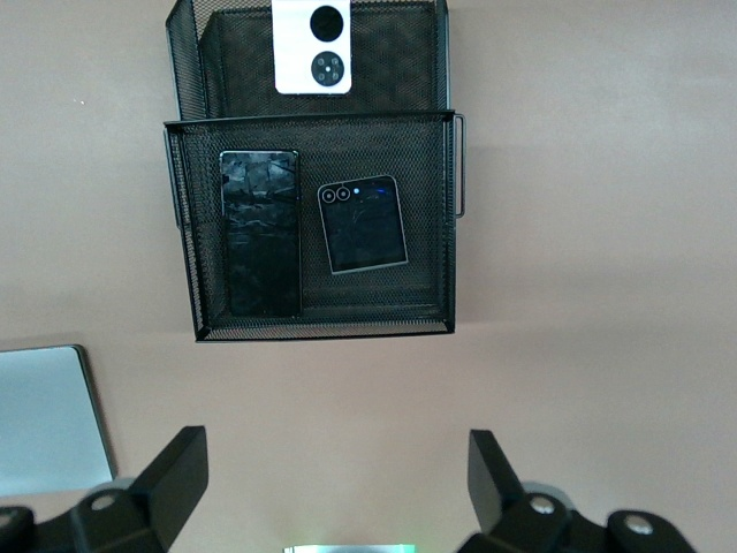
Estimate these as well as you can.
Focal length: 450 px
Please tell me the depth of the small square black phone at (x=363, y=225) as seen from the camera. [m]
0.403 m
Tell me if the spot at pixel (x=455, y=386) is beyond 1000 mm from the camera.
Nope
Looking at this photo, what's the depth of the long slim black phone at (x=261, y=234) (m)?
0.414 m
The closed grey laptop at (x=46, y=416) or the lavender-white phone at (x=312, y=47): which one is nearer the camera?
The lavender-white phone
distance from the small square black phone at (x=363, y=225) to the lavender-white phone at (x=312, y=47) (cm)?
17.8 cm
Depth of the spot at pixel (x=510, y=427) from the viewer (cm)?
60.9 cm
